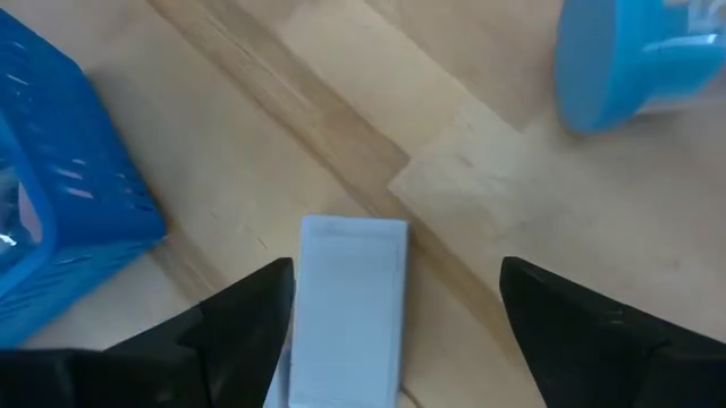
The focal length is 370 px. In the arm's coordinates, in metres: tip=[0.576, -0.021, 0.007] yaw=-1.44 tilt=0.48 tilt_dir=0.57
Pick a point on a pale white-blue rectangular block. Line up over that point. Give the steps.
Pale white-blue rectangular block: at (349, 306)
Where the gripper would land: (400, 271)
Error right in the image ≈ -0.016 m
Error up in the image ≈ -0.011 m
Image right, in the arm's axes = (cos(yaw), sin(yaw)) = (cos(-1.44), sin(-1.44)) = (0.130, -0.991)
Image up, in the arm's axes = (-sin(yaw), cos(yaw)) = (0.991, 0.130)
Move = error right × image right + error up × image up = -0.016 × (0.130, -0.991) + (-0.011) × (0.991, 0.130) = (-0.013, 0.014) m
Target = tip + move = (0.576, -0.021) + (-0.013, 0.014) = (0.563, -0.007) m
Length of the move = √((-0.013)² + 0.014²) = 0.019 m
Already lined up (within 0.02 m)? 0.019 < 0.02, so yes
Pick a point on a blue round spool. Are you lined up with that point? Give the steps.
Blue round spool: at (641, 57)
Where the gripper would land: (400, 271)
Error right in the image ≈ 0.060 m
Error up in the image ≈ 0.052 m
Image right, in the arm's axes = (cos(yaw), sin(yaw)) = (cos(-1.44), sin(-1.44)) = (0.130, -0.991)
Image up, in the arm's axes = (-sin(yaw), cos(yaw)) = (0.991, 0.130)
Move = error right × image right + error up × image up = 0.060 × (0.130, -0.991) + 0.052 × (0.991, 0.130) = (0.059, -0.053) m
Target = tip + move = (0.576, -0.021) + (0.059, -0.053) = (0.635, -0.074) m
Length of the move = √(0.059² + (-0.053)²) = 0.079 m
Lined up (within 0.02 m)? 0.079 ≥ 0.02, so no
